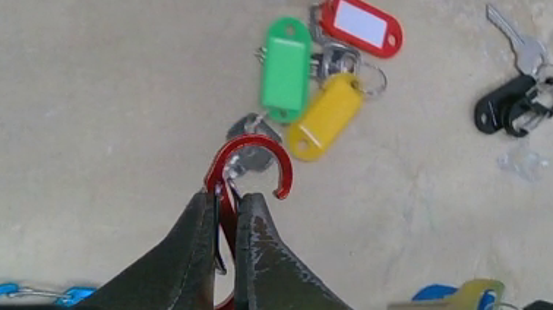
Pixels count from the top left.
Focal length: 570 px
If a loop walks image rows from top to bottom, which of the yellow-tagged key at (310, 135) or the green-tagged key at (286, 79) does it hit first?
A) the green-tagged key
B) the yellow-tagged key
A
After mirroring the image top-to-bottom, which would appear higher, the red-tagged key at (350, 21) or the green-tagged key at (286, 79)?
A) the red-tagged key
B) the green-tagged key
B
